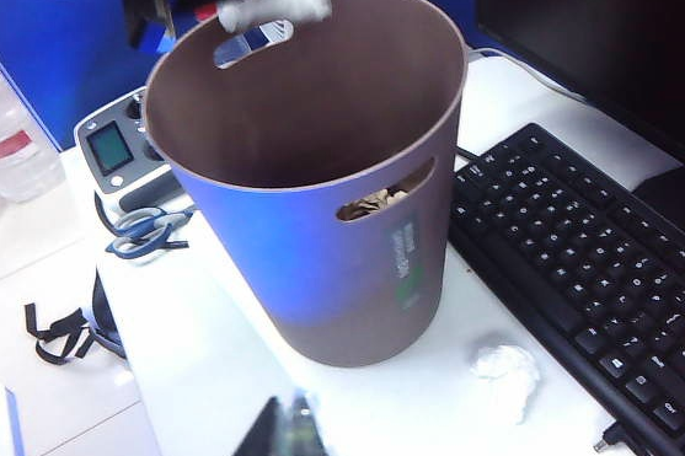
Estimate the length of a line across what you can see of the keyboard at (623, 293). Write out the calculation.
Physical size ~ 15.3 cm
Opposite edges: (558, 359), (684, 233)
Size in pixels = sqrt((684 - 558)**2 + (359 - 233)**2) = 178 px
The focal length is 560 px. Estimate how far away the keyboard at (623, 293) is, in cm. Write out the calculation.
Distance from the camera = focal length * physical size / size in pixels = 560 * 15.3 / 178 = 48.1 cm
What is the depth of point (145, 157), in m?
0.711
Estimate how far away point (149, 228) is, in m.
0.661
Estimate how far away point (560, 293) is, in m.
0.471
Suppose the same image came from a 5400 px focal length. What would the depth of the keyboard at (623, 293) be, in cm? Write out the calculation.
Distance from the camera = focal length * physical size / size in pixels = 5400 * 15.3 / 178 = 464.2 cm
